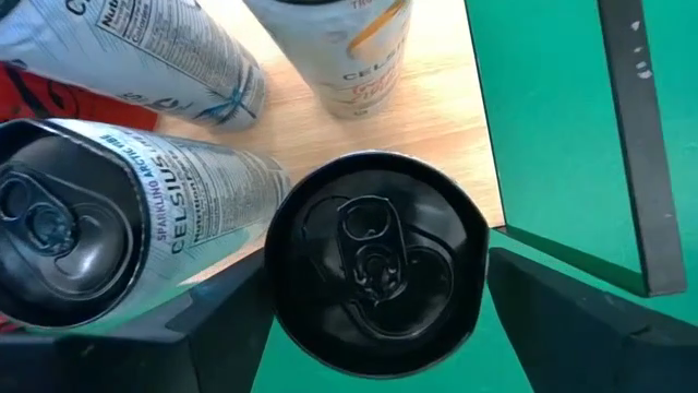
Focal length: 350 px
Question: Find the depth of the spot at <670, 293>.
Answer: 10.0 centimetres

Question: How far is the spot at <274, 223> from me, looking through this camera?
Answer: 9.3 centimetres

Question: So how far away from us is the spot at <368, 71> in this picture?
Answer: 13.5 centimetres

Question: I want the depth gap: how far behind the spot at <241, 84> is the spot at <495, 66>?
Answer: 7.4 centimetres

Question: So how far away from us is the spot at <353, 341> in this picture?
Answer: 9.3 centimetres

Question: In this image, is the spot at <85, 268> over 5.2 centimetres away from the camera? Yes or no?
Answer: Yes

